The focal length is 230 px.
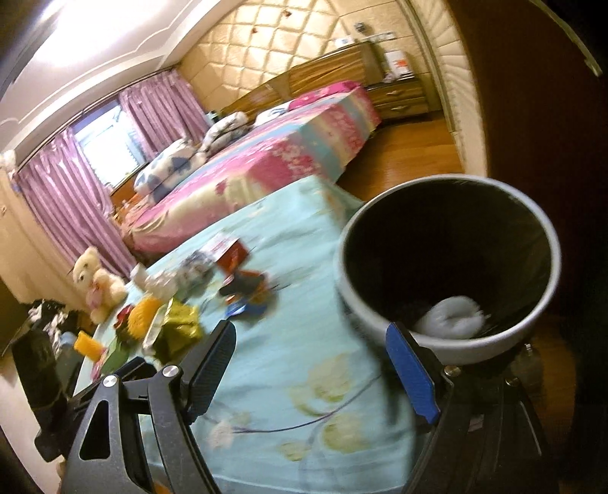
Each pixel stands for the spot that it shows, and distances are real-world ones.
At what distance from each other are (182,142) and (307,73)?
1404mm

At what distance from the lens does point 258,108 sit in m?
2.275

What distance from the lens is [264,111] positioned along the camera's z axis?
2.071m

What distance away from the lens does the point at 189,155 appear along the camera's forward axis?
147.0 cm

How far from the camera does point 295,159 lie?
0.864 metres

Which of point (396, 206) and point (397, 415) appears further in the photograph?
point (396, 206)

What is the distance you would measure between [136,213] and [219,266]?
2.126 meters

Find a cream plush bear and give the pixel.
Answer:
(97, 283)

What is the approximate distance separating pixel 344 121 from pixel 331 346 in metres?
1.422

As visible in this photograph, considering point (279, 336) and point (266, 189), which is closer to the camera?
point (279, 336)

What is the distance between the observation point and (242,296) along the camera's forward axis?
24.2 cm

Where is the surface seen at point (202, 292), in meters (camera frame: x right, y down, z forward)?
(-0.154, 0.043, 0.313)

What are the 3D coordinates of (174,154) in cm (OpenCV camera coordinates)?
(-99.2, -79.4, 139.3)

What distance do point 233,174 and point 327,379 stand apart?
0.736 meters

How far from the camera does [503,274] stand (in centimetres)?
17.9

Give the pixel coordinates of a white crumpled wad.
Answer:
[452,317]

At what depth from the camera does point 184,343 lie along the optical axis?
245 millimetres

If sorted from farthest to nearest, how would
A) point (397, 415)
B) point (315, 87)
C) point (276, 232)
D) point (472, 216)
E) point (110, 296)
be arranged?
point (315, 87)
point (110, 296)
point (276, 232)
point (472, 216)
point (397, 415)

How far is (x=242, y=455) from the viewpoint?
13.1 centimetres
